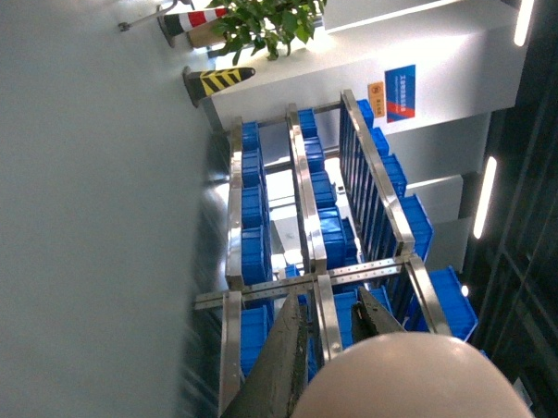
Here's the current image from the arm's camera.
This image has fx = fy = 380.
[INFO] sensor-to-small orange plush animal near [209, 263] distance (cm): not in the image
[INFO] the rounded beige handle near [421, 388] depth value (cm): 7.1
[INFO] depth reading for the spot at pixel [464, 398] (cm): 6.8
